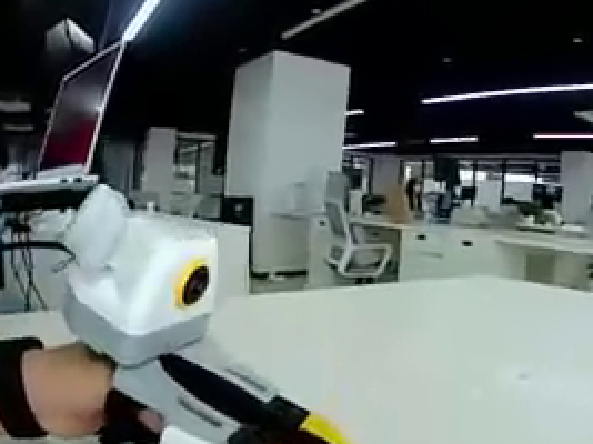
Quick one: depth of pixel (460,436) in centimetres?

Its depth is about 29 cm.

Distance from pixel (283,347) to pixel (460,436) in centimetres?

About 25 cm.

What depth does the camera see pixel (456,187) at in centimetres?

Around 437 cm.

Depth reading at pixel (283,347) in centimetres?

Around 50 cm.

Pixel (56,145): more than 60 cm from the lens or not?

Yes.

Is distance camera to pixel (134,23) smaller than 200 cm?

No.

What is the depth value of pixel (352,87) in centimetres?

Approximately 519 cm.

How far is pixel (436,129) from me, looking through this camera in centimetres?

457 cm from the camera.

